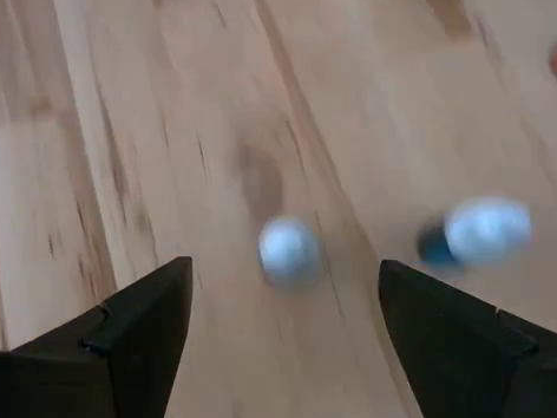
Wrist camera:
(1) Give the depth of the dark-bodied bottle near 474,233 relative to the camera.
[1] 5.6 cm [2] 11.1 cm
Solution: 2
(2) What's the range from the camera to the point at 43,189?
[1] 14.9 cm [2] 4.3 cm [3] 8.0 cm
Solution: 1
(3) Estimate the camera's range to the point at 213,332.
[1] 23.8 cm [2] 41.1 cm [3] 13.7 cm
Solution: 3
